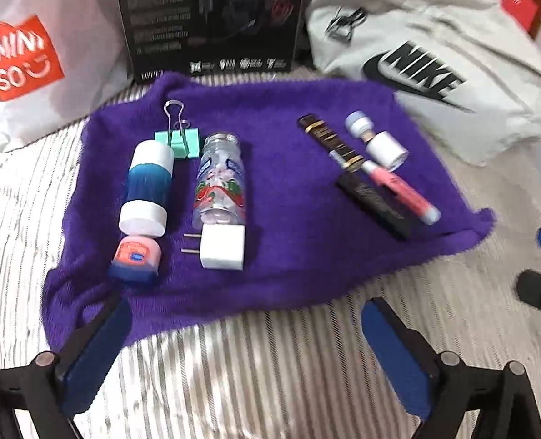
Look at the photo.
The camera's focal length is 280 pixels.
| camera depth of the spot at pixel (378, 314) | 9.6cm |
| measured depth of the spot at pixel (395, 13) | 24.8cm |
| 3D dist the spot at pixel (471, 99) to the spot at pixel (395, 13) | 13.6cm |
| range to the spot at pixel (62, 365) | 5.5cm |
